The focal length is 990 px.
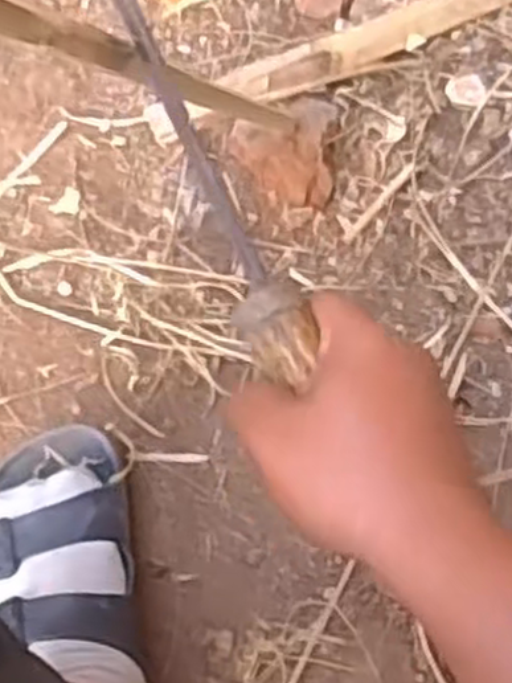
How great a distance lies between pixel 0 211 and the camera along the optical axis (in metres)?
0.783

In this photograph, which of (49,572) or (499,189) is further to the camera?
(499,189)

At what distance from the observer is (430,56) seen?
0.784 meters

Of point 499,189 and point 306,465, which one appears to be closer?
point 306,465

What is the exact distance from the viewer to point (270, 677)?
69.3cm

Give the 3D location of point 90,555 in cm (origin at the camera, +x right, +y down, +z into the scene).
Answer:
(-10.7, 14.2, 66.8)

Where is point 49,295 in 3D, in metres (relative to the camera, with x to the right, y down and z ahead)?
(-0.152, -0.034, 0.765)

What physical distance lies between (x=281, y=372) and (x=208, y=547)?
355 mm

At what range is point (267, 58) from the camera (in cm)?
78.3

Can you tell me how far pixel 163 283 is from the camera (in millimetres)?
749

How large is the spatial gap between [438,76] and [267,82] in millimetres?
136

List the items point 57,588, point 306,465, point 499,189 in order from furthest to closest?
point 499,189
point 57,588
point 306,465

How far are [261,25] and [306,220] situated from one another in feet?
0.554

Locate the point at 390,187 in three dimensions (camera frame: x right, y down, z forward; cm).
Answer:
(10.7, -12.1, 77.4)

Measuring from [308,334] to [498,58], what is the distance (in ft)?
1.554

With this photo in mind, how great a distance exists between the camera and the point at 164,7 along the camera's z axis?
801 millimetres

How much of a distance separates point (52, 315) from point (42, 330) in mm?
13

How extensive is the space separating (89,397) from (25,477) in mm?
75

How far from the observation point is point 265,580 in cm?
71.2

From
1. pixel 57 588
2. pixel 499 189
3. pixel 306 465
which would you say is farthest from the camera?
pixel 499 189

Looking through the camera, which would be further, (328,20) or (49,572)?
(328,20)

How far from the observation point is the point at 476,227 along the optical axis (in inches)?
30.25

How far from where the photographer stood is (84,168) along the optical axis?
780 millimetres
